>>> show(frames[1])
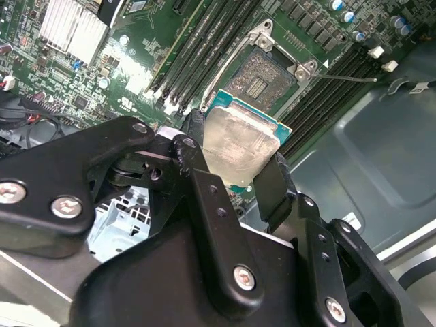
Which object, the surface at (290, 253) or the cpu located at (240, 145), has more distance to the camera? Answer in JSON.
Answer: {"value": "cpu located at (240, 145)"}
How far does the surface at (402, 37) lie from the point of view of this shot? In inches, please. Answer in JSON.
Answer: {"value_in": 9.2}
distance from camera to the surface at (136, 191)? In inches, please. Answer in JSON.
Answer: {"value_in": 13.5}
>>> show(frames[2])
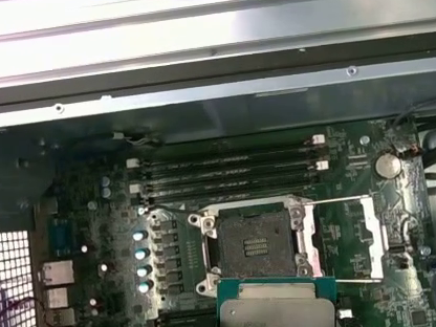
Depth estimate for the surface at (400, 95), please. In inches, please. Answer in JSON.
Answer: {"value_in": 10.4}
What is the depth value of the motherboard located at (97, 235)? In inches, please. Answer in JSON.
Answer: {"value_in": 13.6}
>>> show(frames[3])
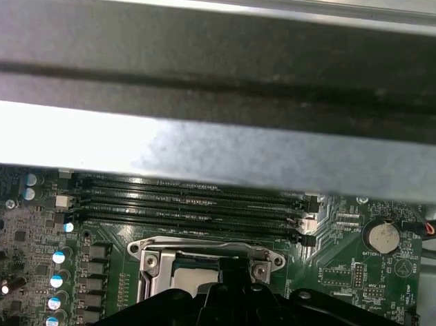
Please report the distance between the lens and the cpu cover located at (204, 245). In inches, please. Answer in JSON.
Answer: {"value_in": 6.9}
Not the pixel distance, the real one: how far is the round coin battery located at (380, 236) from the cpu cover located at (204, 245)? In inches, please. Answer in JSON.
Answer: {"value_in": 4.4}
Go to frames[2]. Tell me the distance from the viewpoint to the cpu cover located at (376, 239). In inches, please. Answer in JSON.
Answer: {"value_in": 12.7}
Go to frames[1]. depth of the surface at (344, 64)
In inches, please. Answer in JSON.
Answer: {"value_in": 9.7}
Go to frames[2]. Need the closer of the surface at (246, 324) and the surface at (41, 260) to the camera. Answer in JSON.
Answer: {"value": "surface at (246, 324)"}
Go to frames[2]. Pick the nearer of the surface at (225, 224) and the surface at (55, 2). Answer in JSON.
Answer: {"value": "surface at (225, 224)"}
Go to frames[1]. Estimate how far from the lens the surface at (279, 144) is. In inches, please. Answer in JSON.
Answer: {"value_in": 5.7}
